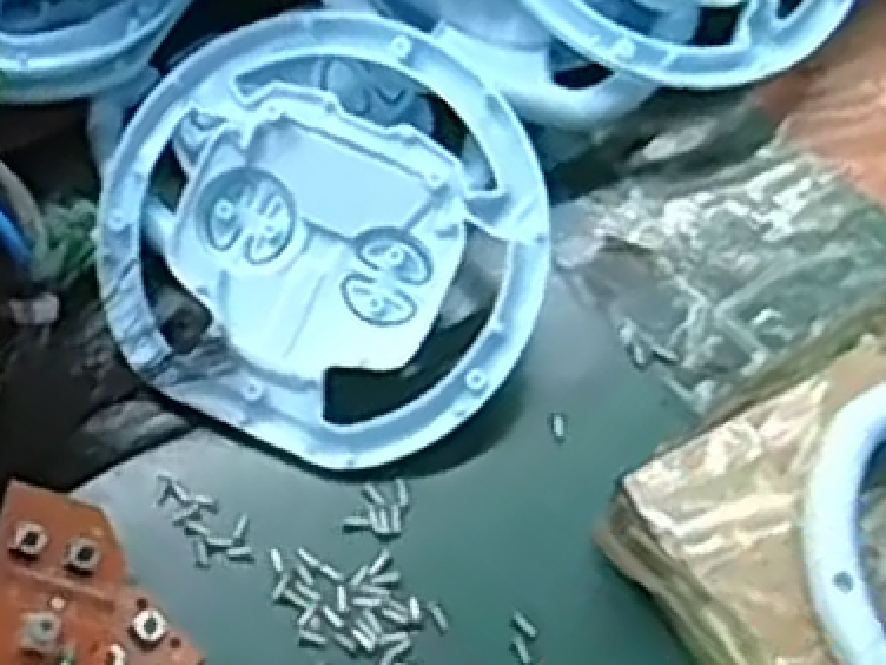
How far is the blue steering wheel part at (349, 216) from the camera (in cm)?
35.9
